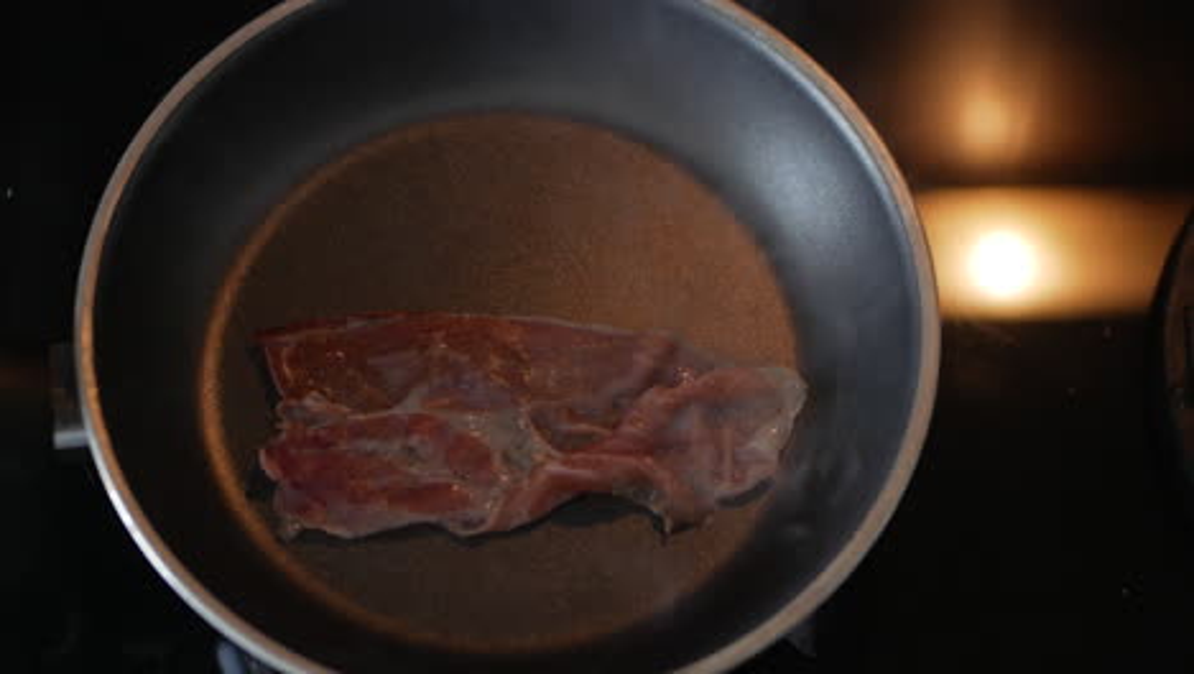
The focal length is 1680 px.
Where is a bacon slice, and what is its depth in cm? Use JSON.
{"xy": [511, 422], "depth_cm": 52.9}
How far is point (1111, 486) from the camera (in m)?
0.537
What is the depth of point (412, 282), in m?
0.550
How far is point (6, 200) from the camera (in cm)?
55.7
